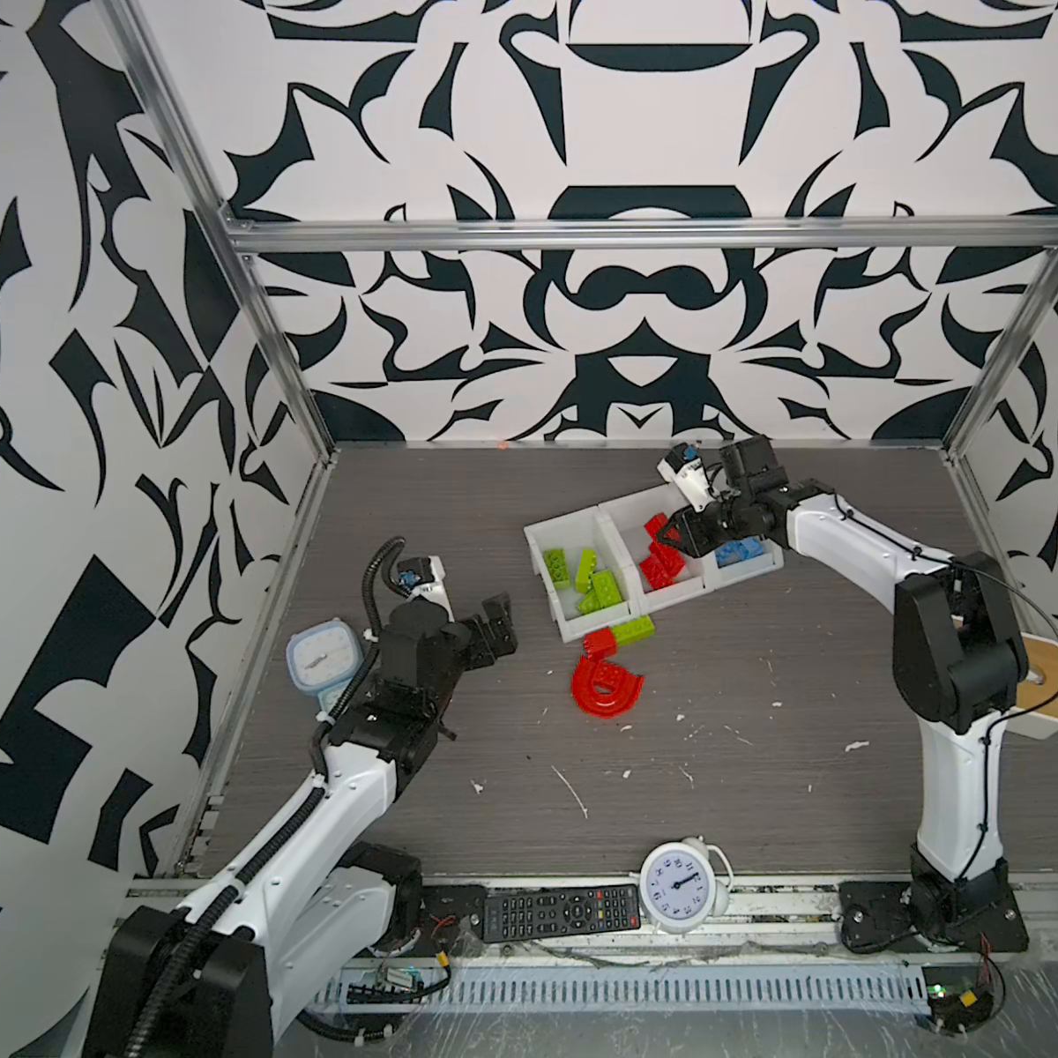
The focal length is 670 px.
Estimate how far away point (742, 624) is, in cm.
100.0
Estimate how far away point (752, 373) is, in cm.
117.6
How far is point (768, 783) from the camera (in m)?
0.859
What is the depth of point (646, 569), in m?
1.035
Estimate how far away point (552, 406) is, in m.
1.219
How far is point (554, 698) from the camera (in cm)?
94.5
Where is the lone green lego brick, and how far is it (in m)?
(555, 558), 1.044 m
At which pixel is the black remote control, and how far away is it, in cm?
(508, 914), 74.2 cm
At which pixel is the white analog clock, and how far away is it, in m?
(684, 883), 0.756 m
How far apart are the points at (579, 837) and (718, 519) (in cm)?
42.9
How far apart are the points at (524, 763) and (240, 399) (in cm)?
70.2
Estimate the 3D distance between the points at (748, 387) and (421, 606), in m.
0.761
